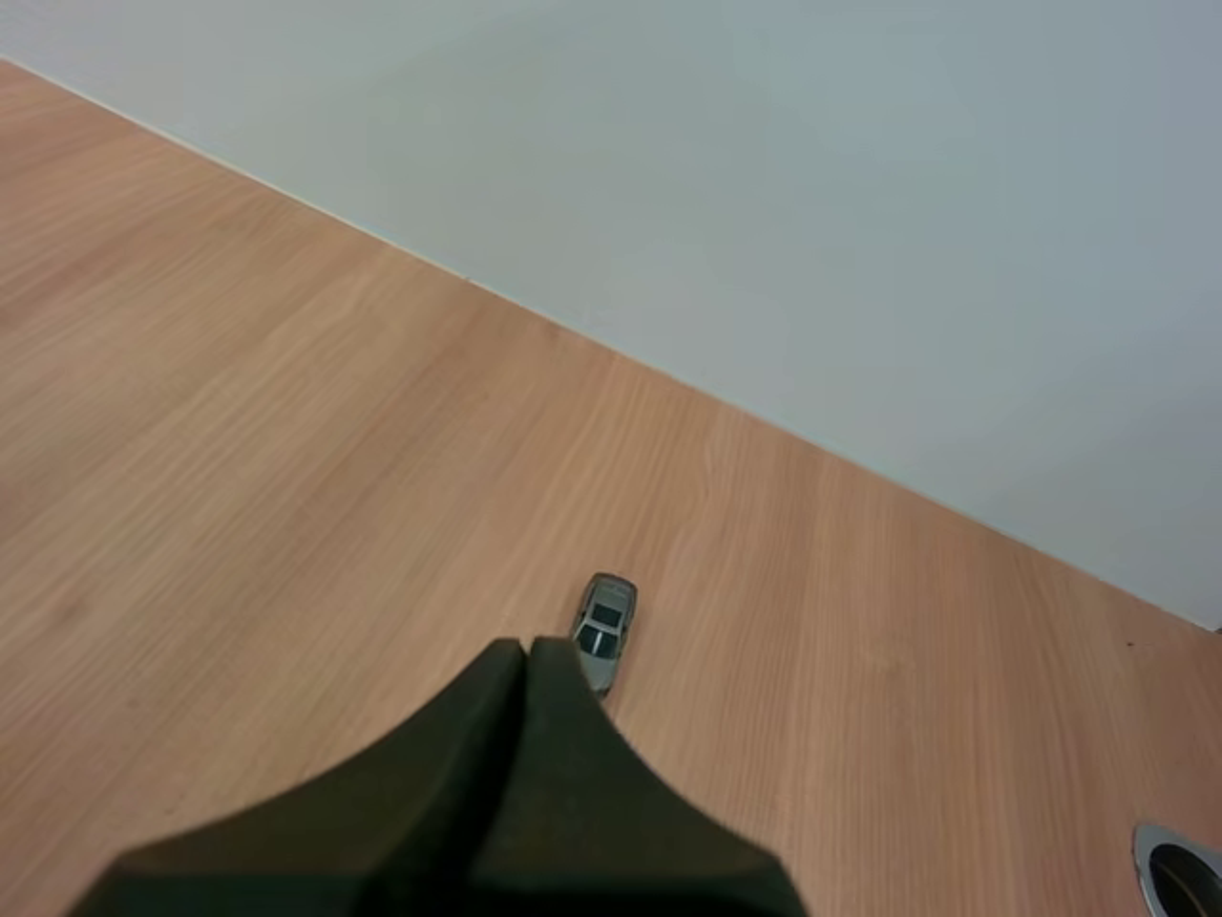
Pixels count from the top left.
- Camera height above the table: 31.1 cm.
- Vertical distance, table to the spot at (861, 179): 17.9 cm.
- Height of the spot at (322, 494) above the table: 0.0 cm.
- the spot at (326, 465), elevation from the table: 0.0 cm.
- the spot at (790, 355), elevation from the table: 5.7 cm.
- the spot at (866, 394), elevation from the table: 5.6 cm.
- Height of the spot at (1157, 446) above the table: 11.2 cm.
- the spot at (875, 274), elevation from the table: 13.3 cm.
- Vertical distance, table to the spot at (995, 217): 19.2 cm.
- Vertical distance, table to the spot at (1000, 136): 22.8 cm.
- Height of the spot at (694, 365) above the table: 1.7 cm.
